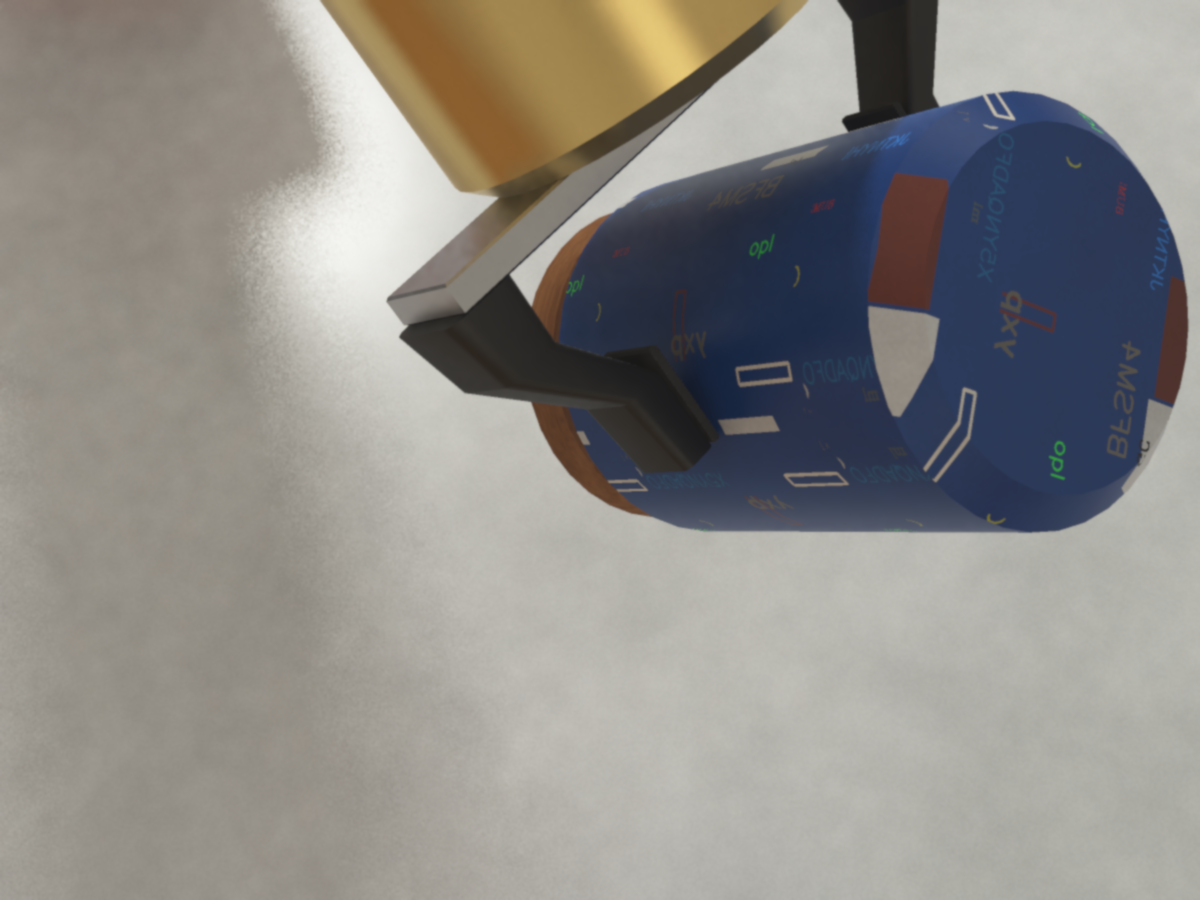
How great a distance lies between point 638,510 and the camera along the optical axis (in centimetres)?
37.7

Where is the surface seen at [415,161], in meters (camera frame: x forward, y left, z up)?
(0.612, 0.062, 0.097)

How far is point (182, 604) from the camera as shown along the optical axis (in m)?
0.53

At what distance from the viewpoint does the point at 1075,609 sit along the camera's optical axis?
0.53 metres

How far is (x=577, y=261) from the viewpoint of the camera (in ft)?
1.19

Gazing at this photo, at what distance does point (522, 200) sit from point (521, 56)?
0.03 meters

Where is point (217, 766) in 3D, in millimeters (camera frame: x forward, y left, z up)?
(503, 106, -87)

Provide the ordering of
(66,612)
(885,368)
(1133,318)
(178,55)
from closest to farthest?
(885,368) → (1133,318) → (66,612) → (178,55)

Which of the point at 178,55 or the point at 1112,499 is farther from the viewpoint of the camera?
the point at 178,55

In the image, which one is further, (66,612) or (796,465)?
(66,612)

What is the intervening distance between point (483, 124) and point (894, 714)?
0.892 ft

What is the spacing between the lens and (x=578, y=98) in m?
0.28

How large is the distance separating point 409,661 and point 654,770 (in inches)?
3.02

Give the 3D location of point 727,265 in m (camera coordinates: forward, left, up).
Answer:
(0.310, -0.022, 0.031)

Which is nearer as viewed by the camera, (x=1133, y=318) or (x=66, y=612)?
(x=1133, y=318)

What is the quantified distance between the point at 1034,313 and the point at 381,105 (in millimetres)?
378

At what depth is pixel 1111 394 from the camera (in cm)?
29.7

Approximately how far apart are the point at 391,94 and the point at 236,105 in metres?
0.34

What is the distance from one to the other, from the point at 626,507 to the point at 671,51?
121 millimetres

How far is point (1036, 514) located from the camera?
0.957ft

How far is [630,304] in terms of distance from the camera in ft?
1.09

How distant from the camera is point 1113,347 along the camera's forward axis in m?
0.30

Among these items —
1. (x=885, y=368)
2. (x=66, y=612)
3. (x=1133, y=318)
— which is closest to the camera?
(x=885, y=368)
